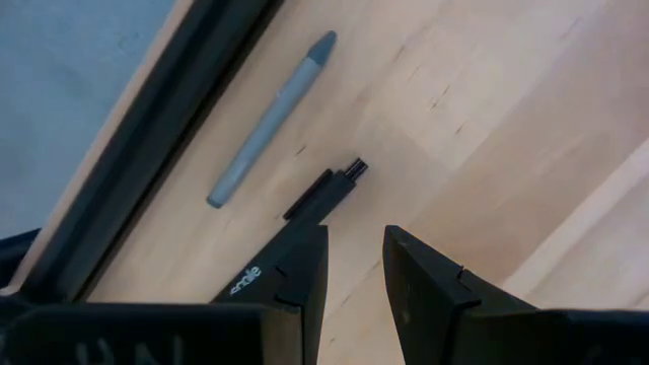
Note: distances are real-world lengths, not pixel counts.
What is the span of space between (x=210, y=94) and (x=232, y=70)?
1.3 centimetres

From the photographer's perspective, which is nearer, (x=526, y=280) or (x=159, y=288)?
(x=526, y=280)

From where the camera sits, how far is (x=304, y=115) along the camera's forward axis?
0.138 meters

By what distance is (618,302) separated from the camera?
0.447 ft

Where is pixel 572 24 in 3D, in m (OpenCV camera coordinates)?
(0.092, -0.061, 0.122)

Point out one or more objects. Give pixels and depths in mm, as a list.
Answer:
- grey pencil (271, 115): 136 mm
- short black pen (325, 190): 138 mm
- frame bar (152, 152): 130 mm

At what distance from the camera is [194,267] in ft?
0.512

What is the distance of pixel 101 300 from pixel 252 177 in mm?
105

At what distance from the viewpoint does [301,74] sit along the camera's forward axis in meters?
0.132

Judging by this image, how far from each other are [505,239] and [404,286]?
78mm

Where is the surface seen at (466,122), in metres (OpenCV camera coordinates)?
(0.056, -0.026, 0.132)

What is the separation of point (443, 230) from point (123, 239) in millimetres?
149

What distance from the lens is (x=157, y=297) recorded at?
16.1 cm

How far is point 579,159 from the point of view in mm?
129

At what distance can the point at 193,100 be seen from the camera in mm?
127

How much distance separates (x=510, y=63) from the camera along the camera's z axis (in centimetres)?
12.6

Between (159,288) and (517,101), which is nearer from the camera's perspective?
(517,101)

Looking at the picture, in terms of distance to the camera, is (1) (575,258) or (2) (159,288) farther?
(2) (159,288)
